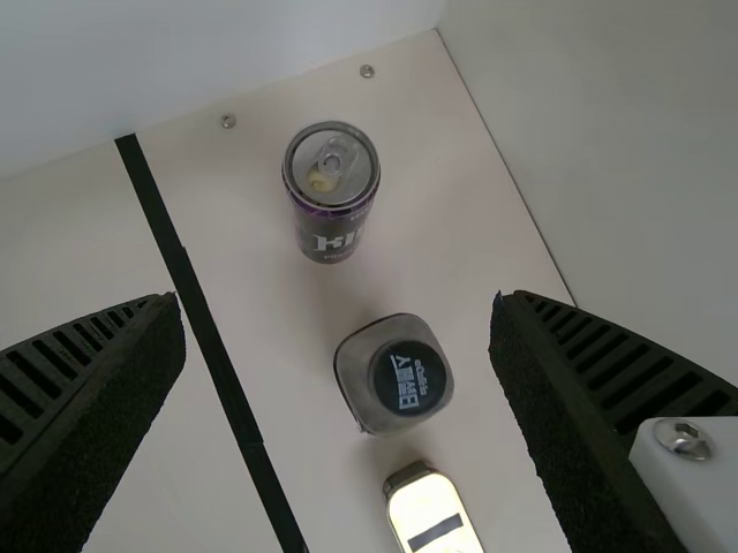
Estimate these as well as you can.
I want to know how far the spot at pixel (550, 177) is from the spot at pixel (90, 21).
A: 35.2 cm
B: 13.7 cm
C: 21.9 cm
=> A
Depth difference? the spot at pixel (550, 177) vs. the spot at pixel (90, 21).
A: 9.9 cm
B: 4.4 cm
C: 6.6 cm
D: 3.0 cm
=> A
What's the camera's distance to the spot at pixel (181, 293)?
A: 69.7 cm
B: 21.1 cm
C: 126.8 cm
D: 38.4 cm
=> D
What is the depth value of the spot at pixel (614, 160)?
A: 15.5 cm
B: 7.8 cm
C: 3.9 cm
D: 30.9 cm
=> D
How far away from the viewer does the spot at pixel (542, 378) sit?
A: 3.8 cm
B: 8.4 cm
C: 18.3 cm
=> B
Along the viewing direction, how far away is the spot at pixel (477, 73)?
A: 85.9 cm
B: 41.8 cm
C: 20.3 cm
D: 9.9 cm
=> B
